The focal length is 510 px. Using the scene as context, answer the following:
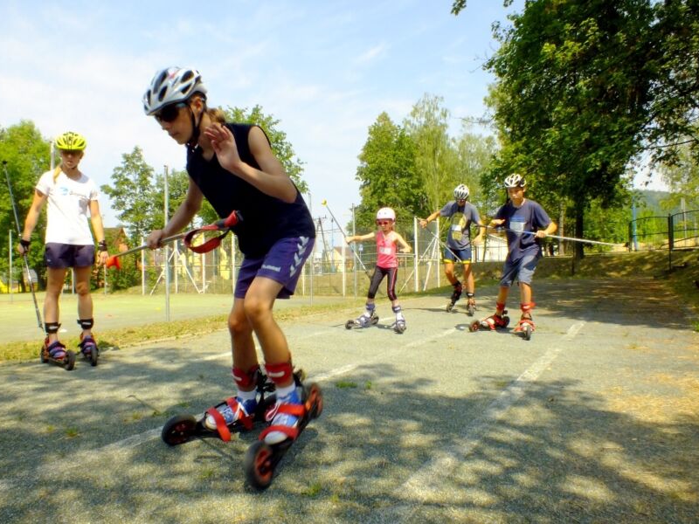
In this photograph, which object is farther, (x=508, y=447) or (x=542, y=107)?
(x=542, y=107)

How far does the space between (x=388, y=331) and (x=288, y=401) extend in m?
4.89

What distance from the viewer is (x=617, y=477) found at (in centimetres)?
258

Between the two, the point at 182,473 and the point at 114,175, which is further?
the point at 114,175

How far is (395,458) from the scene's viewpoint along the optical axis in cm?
282

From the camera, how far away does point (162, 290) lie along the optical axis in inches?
1270

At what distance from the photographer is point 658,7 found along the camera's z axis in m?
10.4

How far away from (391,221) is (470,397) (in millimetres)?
4717

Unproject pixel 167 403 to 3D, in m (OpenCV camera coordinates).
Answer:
(-1.39, 1.07, 3.87)

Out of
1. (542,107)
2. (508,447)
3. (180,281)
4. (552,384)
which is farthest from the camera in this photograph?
(180,281)

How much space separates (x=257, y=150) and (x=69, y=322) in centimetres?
1109

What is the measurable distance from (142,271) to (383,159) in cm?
3279

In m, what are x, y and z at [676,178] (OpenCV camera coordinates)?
(22.60, -5.76, 35.58)

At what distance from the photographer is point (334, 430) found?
3.26 m

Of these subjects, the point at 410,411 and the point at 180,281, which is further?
the point at 180,281

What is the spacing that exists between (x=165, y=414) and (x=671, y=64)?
1163 centimetres

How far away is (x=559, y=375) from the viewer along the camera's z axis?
4798mm

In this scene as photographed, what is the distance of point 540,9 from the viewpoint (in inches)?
619

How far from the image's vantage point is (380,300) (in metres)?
13.4

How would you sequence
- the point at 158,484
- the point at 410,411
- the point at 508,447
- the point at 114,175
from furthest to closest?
the point at 114,175
the point at 410,411
the point at 508,447
the point at 158,484

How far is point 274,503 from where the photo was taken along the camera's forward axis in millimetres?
2299

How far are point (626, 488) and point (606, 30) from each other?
1301 centimetres

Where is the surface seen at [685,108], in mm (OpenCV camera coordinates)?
(8196, -3742, 12570)
